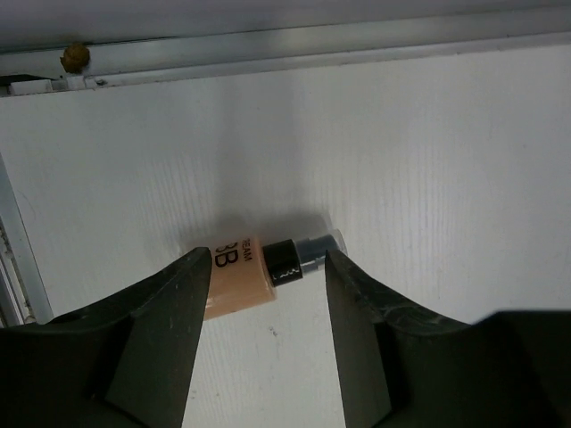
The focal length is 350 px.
### Please estimate how far the tan plastic tube near [239, 277] lies from pixel [541, 144]. Give it in cm. A rough figure will do. Answer in JSON.
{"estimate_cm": 19}

### Camera distance of the white table near [428, 160]? Give it in cm. A rough figure will do. Answer in JSON.
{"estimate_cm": 20}

### Does the metal rail near [268, 49] sit beyond the 40 centimeters mark from the camera? Answer in JSON.
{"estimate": false}

### Who's closer to the camera, the tan plastic tube near [239, 277] or pixel [542, 292]? Answer in JSON.
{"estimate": "tan plastic tube near [239, 277]"}

### Is pixel [262, 308] nearer the camera than pixel [85, 156], or is it the reverse? Answer in JSON.
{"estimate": "pixel [85, 156]"}

### closer one? pixel [244, 295] / pixel [541, 144]
Answer in JSON.
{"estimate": "pixel [244, 295]"}

### From where this photo was taken, how far away is pixel [390, 146]? Give it in cm. A rough figure will do. Answer in JSON.
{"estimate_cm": 19}

